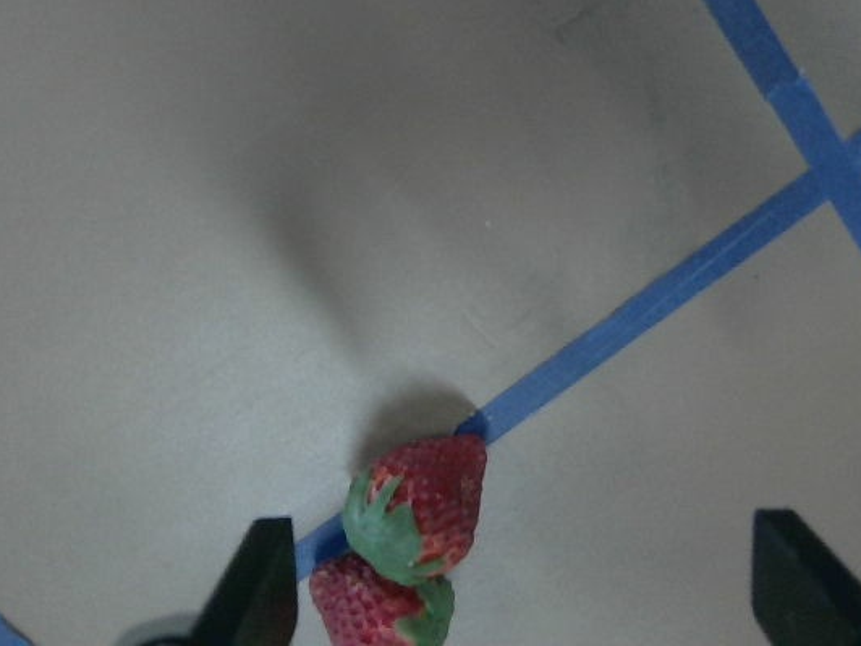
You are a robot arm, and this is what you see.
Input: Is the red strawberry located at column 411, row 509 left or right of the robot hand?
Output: My answer: left.
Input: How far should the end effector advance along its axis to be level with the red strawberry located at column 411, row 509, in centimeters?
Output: The red strawberry located at column 411, row 509 is 0.7cm ahead.
